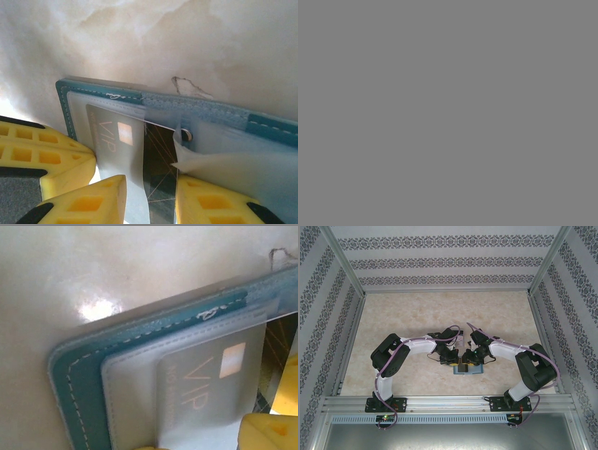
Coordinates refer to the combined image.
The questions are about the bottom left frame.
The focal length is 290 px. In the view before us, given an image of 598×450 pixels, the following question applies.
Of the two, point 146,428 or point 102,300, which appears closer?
point 102,300

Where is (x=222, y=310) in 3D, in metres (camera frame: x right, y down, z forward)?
(0.021, -0.008, 0.081)

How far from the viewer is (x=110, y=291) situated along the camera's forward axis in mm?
63

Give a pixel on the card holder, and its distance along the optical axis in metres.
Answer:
(76,392), 0.067 metres

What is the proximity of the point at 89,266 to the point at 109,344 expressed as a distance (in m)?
0.02

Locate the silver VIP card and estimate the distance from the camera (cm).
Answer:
(206,392), 9.2 cm

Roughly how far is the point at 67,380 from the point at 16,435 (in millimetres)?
19

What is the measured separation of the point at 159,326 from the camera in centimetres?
7.3

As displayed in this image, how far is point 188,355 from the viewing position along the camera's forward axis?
3.16 inches

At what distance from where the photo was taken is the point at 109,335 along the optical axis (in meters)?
0.07

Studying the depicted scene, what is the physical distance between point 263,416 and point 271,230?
0.06m

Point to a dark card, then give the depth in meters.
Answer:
[282, 348], 0.102 meters

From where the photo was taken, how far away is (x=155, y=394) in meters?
0.08

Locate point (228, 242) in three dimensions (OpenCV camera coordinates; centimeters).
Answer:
(2.1, -2.5, 7.5)

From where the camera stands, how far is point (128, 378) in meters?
0.07

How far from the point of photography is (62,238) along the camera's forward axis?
5.2 cm

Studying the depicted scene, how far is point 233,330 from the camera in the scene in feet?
0.28
